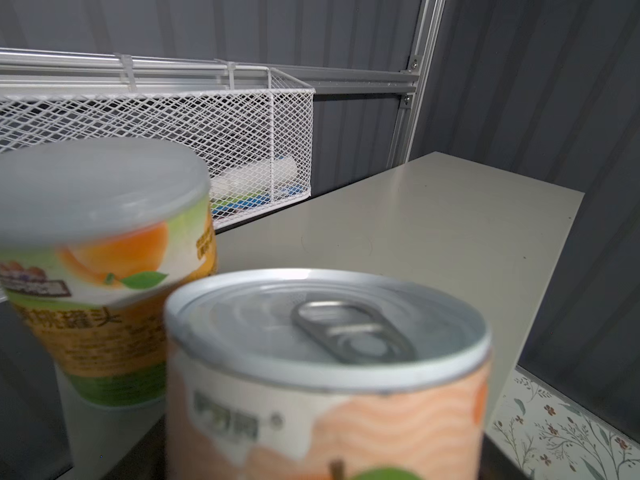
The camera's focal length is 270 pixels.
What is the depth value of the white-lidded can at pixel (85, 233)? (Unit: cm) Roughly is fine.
8 centimetres.
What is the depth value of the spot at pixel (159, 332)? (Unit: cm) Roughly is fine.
11 centimetres.
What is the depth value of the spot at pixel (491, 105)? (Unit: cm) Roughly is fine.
50 centimetres.
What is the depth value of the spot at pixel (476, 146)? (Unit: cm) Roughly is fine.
54 centimetres.
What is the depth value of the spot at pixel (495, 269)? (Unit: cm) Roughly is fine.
22 centimetres.
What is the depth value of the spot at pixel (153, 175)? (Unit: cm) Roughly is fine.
10 centimetres.
